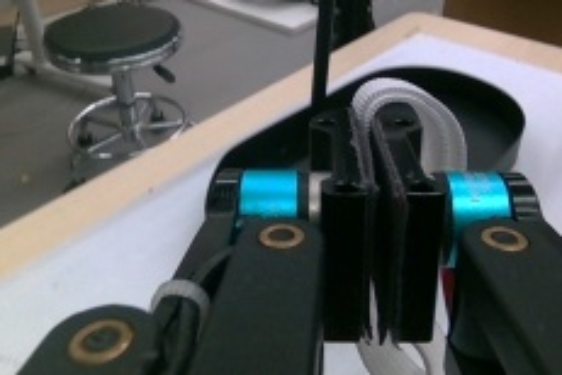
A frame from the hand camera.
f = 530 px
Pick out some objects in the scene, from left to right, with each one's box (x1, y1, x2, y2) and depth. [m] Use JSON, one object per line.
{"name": "black round stool", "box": [44, 5, 187, 161], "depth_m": 1.174}
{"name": "black oval tray", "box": [217, 68, 526, 170], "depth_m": 0.475}

